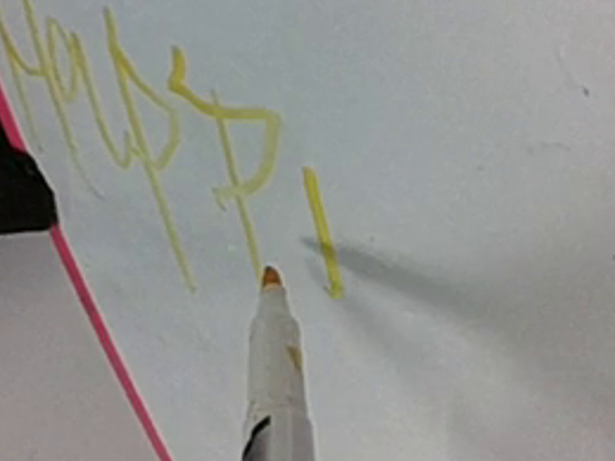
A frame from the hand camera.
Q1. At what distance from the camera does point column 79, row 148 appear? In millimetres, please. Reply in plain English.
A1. From the lens, point column 79, row 148 is about 185 mm away.

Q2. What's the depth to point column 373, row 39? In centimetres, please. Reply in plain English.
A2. Looking through the camera, point column 373, row 39 is about 11.1 cm away.

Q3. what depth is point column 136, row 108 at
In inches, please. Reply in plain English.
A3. Point column 136, row 108 appears at a camera distance of 6.3 in.

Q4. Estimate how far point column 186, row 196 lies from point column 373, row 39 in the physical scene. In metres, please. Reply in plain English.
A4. Measured in 3D, the distance from point column 373, row 39 to point column 186, row 196 is 0.068 m.

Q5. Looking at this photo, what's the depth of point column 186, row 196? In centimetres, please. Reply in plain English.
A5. The estimated depth of point column 186, row 196 from the camera is 16.6 cm.

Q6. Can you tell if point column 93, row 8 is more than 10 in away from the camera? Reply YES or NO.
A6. NO

